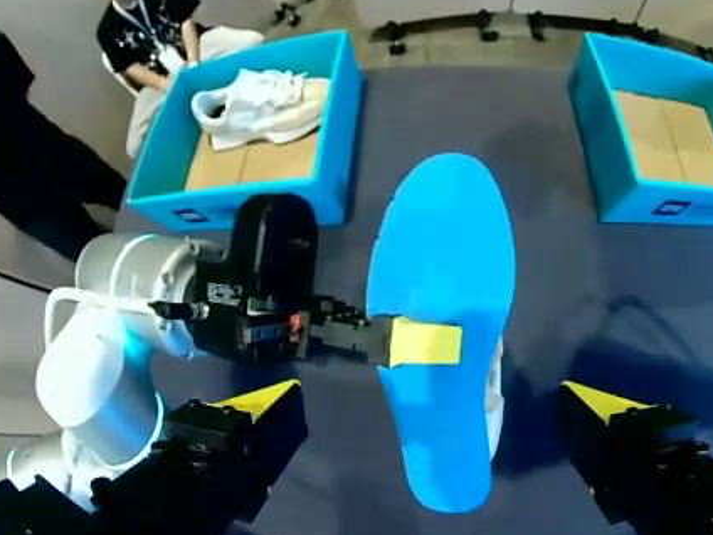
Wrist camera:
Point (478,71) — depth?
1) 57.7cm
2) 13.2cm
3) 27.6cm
1
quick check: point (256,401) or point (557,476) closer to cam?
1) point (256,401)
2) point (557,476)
1
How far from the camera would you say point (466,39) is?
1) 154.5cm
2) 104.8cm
1
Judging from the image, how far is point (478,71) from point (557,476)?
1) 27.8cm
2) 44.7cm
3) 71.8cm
3
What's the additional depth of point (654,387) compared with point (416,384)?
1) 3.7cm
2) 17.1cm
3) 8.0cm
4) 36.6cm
2
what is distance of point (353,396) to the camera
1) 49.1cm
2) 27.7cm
1
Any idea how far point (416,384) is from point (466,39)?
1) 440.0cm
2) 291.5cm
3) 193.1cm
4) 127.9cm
3
